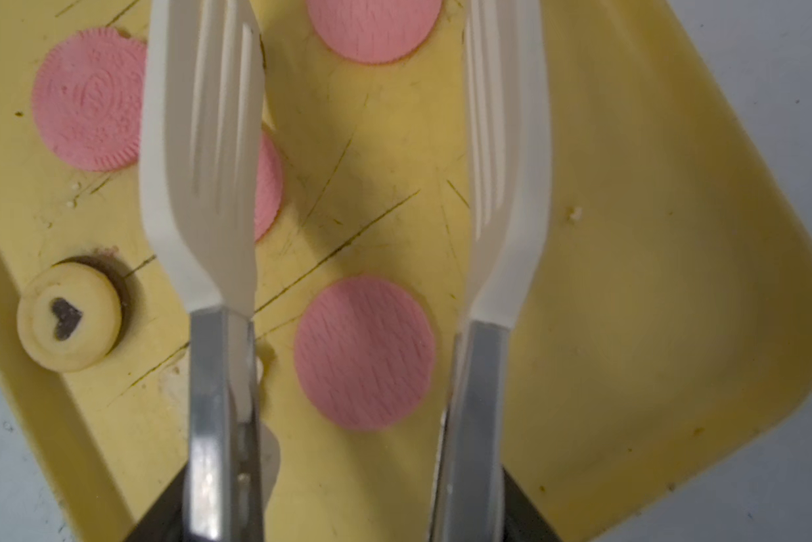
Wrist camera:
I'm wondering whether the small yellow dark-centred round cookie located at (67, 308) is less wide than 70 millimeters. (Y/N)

Y.

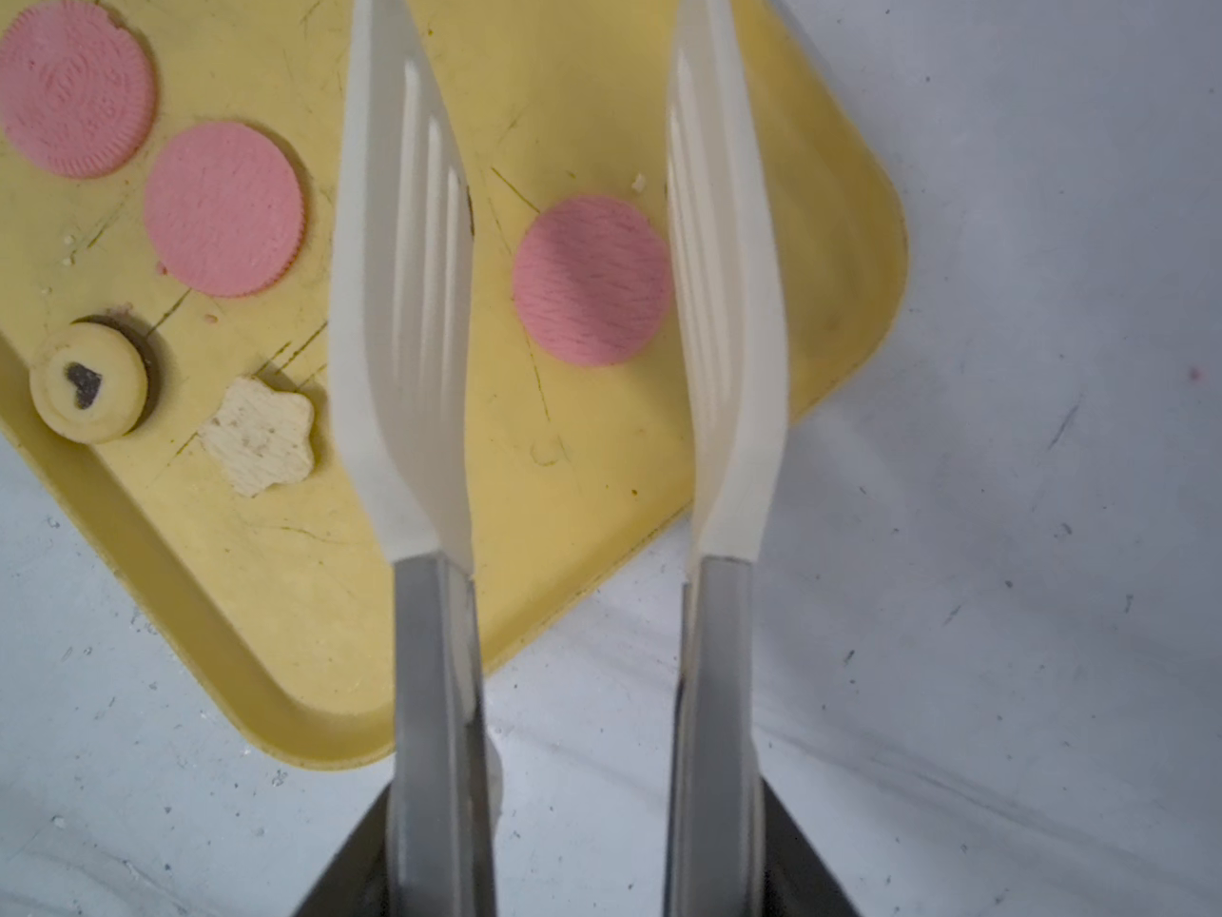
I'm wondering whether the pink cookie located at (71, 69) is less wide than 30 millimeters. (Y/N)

N.

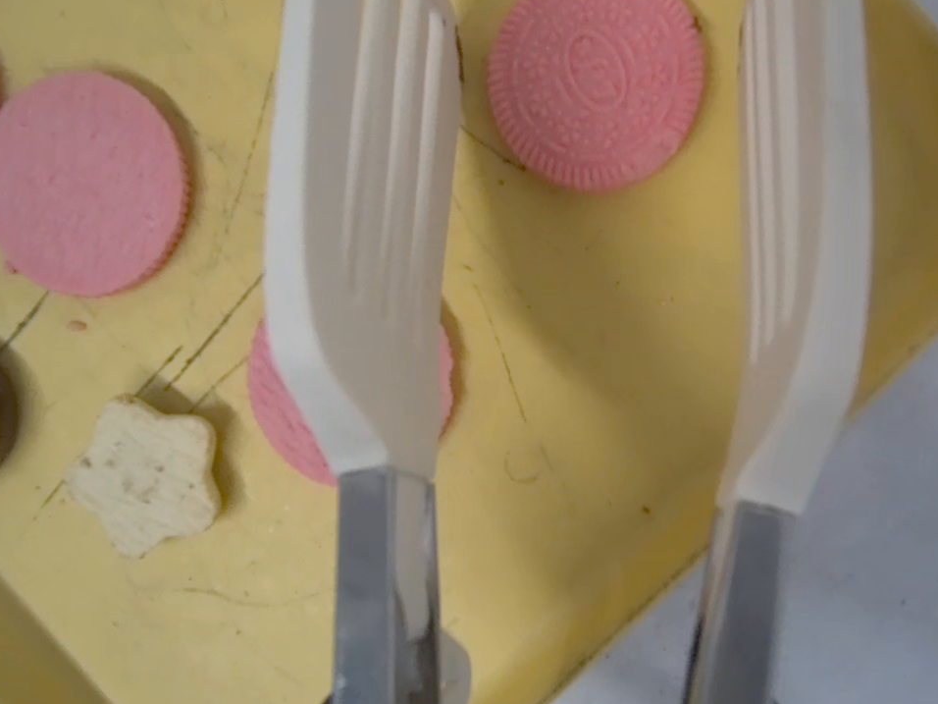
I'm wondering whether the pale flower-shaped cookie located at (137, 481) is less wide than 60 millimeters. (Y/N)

Y.

